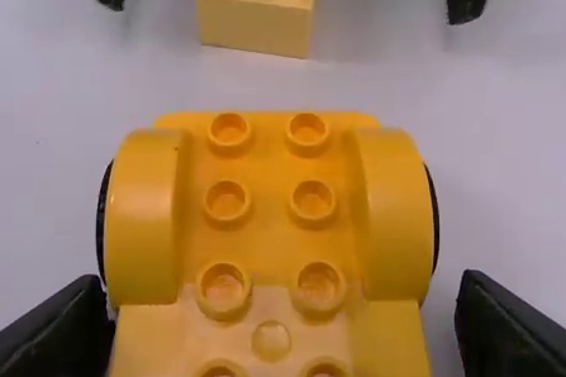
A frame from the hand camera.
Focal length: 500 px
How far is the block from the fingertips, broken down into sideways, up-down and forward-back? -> 0.006 m left, 0.043 m up and 0.063 m forward
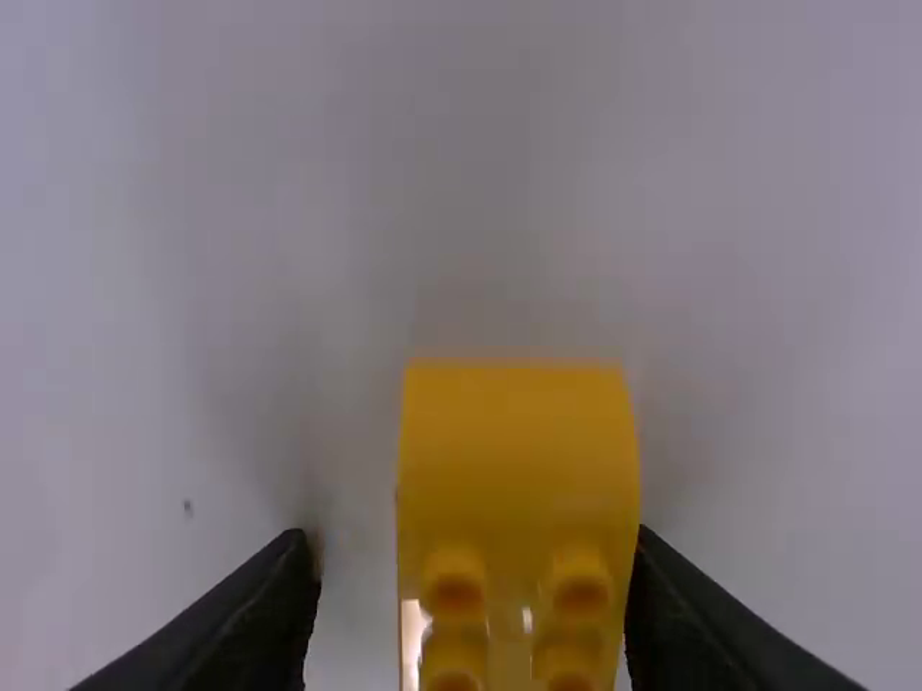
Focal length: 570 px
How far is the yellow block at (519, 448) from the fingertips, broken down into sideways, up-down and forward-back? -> 0.007 m right, 0.030 m up and 0.010 m back
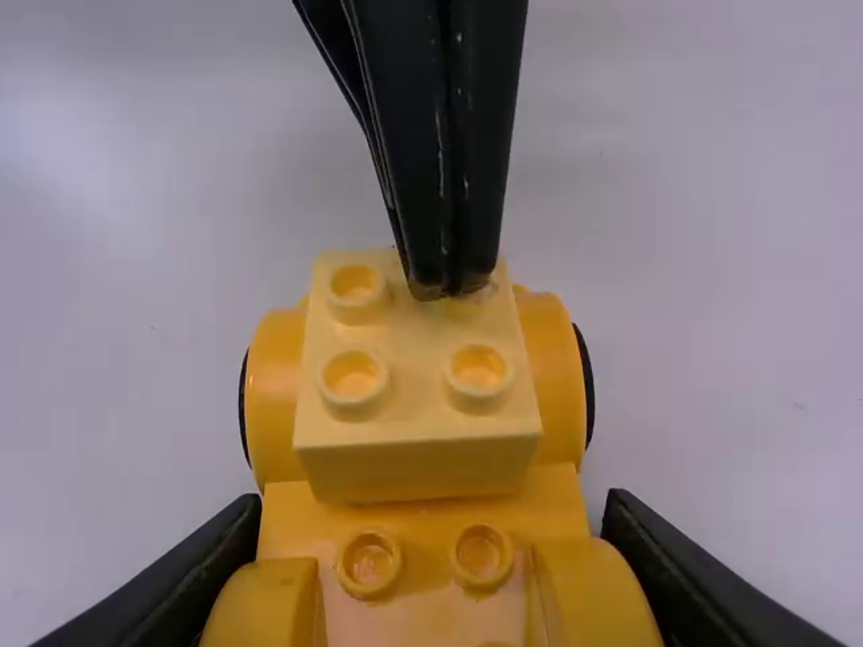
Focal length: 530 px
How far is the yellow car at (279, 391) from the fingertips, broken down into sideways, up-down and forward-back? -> 0.025 m left, 0.028 m up and 0.000 m forward
